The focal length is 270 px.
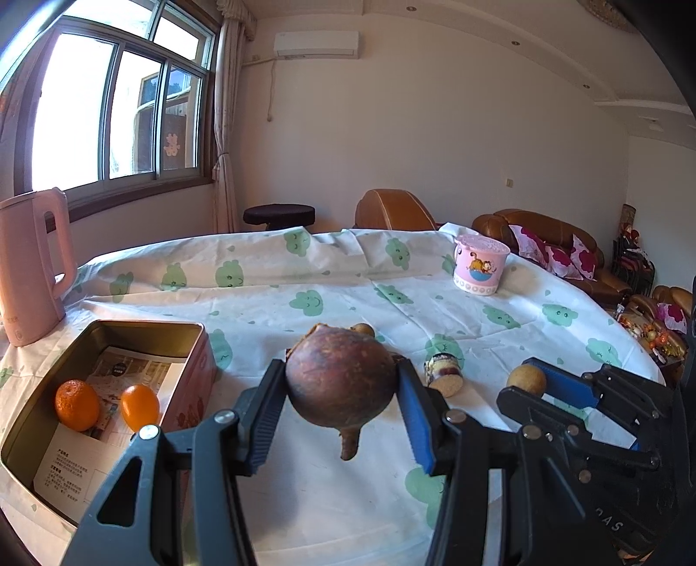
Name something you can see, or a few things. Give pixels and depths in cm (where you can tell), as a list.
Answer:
- smaller orange fruit (139,407): 14.1 cm
- table (270,296): 35.9 cm
- pink kettle (31,266)
- tin box (198,344): 18.8 cm
- large dark brown fruit (342,381): 9.4 cm
- pink cartoon cup (480,269): 39.1 cm

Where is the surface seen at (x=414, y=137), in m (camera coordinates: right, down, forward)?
(0.690, -1.501, 2.095)

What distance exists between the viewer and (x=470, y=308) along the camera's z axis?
36.2cm

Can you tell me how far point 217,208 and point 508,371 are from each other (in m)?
2.40

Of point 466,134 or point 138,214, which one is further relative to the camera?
point 466,134

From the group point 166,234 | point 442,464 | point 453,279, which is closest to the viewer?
point 442,464

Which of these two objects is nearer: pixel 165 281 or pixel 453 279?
pixel 165 281

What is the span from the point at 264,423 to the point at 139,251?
430 millimetres

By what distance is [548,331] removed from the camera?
0.31 meters

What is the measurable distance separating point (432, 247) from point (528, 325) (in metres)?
0.24

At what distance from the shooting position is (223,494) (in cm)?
4.5

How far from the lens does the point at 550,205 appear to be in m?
2.28

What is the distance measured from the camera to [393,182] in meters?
2.31

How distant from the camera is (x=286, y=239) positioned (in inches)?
16.84

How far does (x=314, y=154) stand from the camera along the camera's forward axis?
2.20m

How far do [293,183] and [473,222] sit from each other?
184.1 cm

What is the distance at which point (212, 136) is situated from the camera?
179.6 cm

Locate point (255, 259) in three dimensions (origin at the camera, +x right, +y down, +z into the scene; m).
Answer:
(-0.131, -0.060, 0.394)
